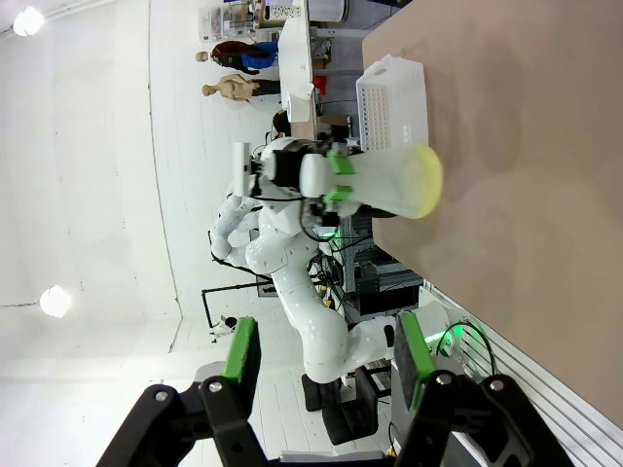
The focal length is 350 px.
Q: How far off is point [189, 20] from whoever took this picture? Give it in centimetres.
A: It's 384.0 cm away.
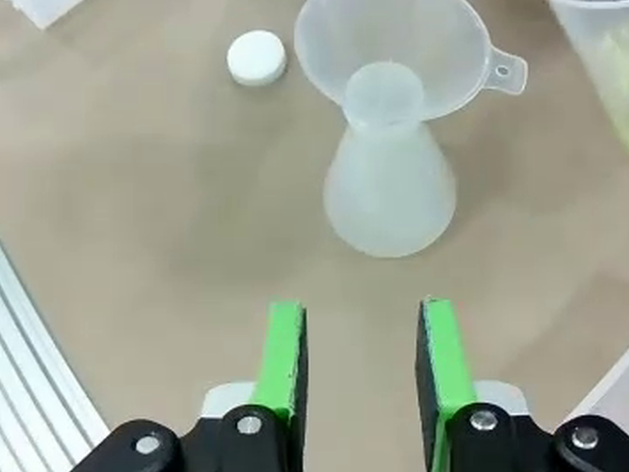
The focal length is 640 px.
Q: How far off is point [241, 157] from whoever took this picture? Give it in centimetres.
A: It's 53.7 cm away.
